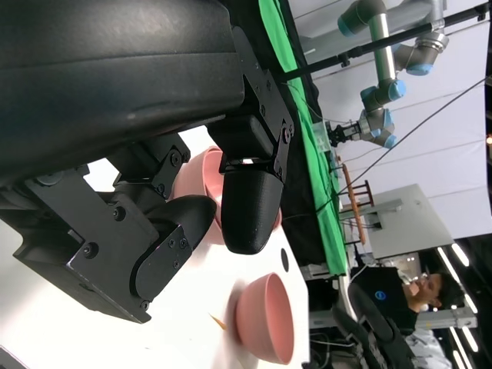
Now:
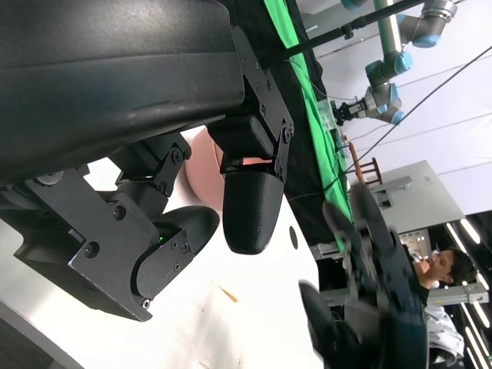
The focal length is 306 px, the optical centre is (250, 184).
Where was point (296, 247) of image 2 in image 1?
[287, 270]
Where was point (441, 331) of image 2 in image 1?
[429, 356]
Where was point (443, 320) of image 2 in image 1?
[432, 345]
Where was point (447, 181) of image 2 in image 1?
[436, 205]
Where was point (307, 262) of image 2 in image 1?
[297, 284]
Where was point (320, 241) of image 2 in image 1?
[311, 261]
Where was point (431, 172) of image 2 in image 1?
[422, 196]
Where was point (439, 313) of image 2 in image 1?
[427, 337]
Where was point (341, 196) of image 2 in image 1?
[333, 217]
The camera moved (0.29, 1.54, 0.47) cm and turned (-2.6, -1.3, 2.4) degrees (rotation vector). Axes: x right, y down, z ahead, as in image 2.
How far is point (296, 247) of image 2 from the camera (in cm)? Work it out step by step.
Same point in image 1: (287, 270)
Lens distortion: small
Without the rotation = (287, 270) rotated by (2.6, 1.3, -2.4) degrees = (297, 254)
Disparity in y = 254 − 247 = 7 px, too small to triangulate
Depth ≈ 75.0 cm
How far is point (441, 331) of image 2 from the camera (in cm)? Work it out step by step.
Same point in image 1: (429, 356)
Lens distortion: small
Without the rotation = (429, 356) rotated by (2.6, 1.3, -2.4) degrees = (441, 333)
Disparity in y = 333 − 331 = 2 px, too small to triangulate
Depth ≈ 224.1 cm
